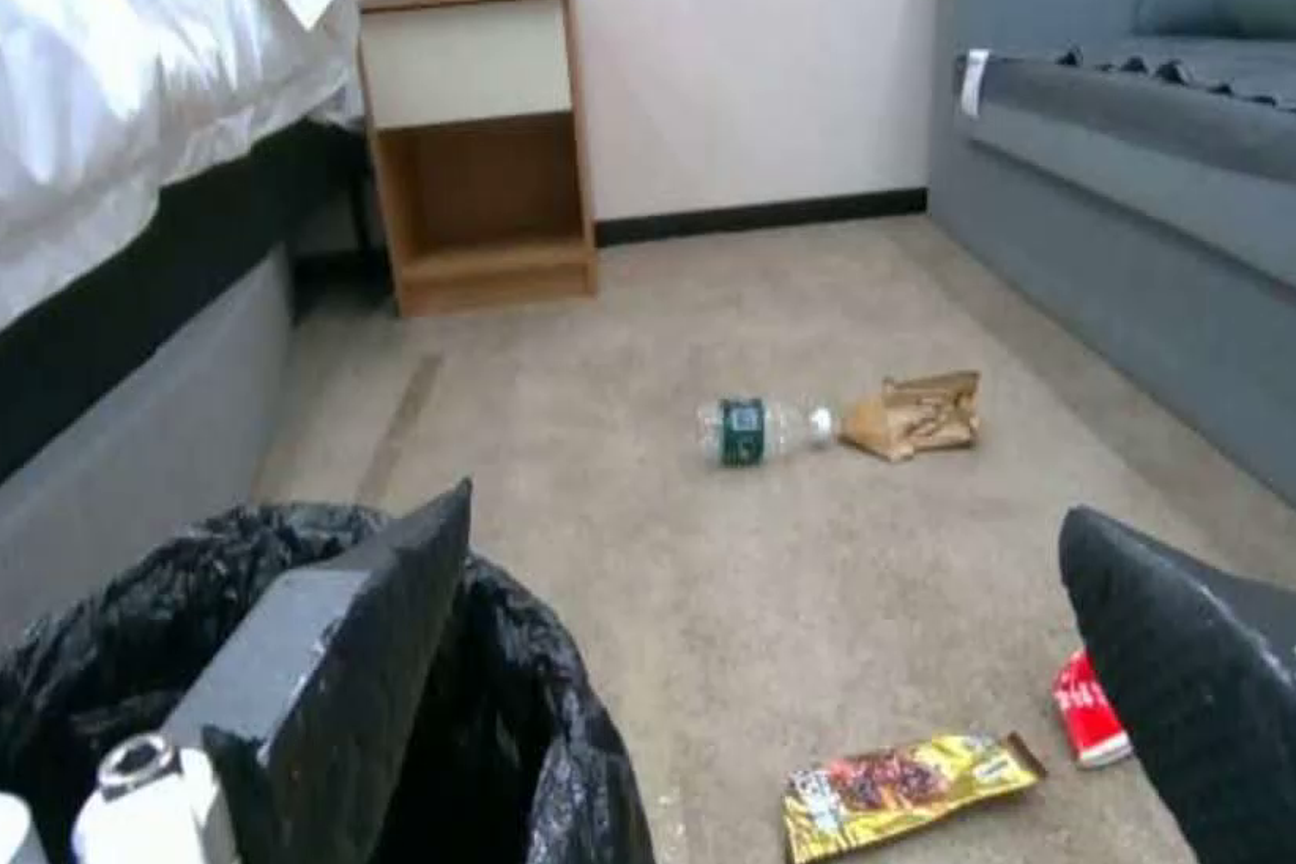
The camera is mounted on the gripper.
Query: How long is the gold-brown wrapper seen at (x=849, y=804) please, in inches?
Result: It comes to about 7.7 in.
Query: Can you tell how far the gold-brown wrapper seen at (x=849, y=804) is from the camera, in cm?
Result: About 58.3 cm.
